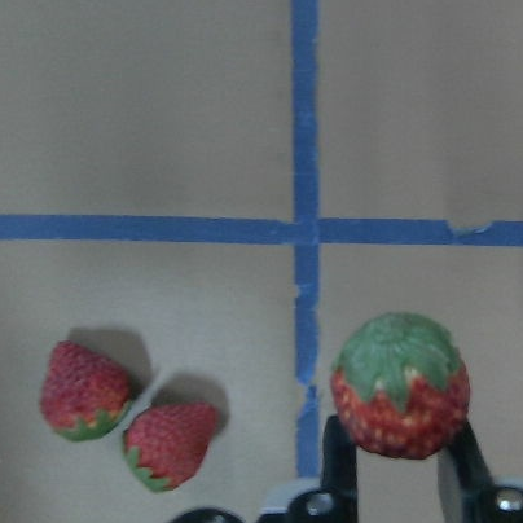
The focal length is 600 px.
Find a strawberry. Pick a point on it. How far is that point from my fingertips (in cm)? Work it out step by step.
Where the fingertips would meet: at (397, 453), depth ≈ 16.0 cm
Strawberry: at (399, 385), depth ≈ 12.5 cm
Forward = object depth − fingertip depth = 12.5 − 16.0 = -3.5 cm
Right of the fingertips ≈ -0.2 cm
Down from the fingertips ≈ -2.7 cm
Straight-line distance = √(forward² + right² + down²) = √((-3.5)² + (-0.2)² + (-2.7)²) = 4.4 cm
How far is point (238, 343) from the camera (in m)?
0.241
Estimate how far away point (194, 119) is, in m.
0.225
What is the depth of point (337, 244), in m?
0.232
